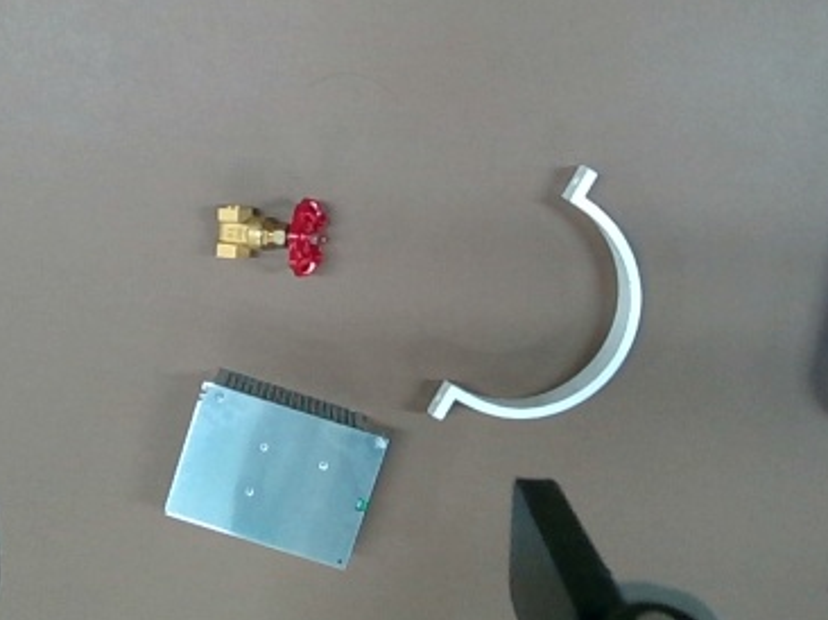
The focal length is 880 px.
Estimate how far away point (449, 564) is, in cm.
63.1
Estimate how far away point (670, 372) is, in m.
0.61
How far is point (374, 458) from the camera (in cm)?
58.6
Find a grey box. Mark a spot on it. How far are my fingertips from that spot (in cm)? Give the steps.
Where the fingertips would meet: pixel (253, 526), depth ≈ 16.4 cm
Grey box: pixel (279, 467), depth ≈ 58.9 cm
Forward = object depth − fingertip depth = 58.9 − 16.4 = 42.5 cm
Right of the fingertips ≈ -0.9 cm
Down from the fingertips ≈ 12.1 cm
Straight-line distance = √(forward² + right² + down²) = √(42.5² + (-0.9)² + 12.1²) = 44.2 cm
